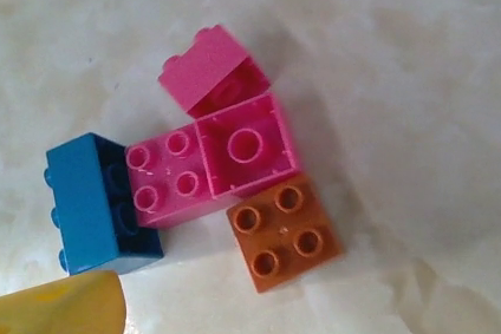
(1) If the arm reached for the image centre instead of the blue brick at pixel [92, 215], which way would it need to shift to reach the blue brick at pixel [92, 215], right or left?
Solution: Left.
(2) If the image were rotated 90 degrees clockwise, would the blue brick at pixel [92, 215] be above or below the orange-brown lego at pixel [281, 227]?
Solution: Above.
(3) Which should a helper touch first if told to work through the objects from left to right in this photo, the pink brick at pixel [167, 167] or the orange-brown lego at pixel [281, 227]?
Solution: The pink brick.
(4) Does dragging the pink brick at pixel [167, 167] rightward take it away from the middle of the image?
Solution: No.
